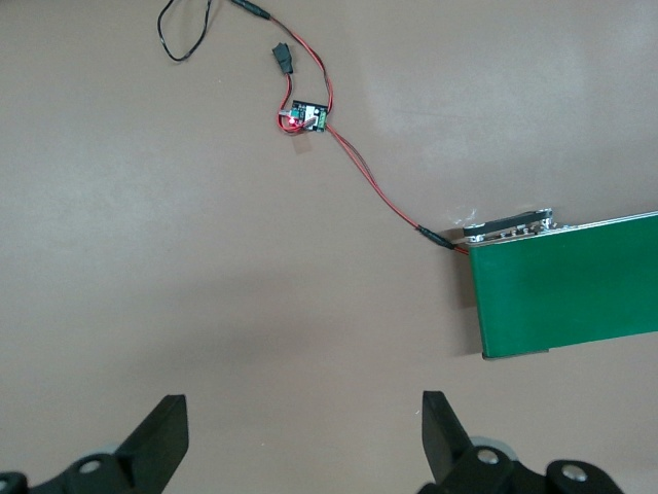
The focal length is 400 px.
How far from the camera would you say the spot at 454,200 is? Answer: Somewhere near 0.558 m.
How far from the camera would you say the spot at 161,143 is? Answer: Somewhere near 0.568 m.
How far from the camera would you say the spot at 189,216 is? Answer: Somewhere near 0.582 m.
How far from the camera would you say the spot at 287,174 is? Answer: Somewhere near 0.565 m.
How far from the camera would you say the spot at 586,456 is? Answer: Somewhere near 0.603 m.
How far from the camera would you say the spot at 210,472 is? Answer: Somewhere near 0.641 m.
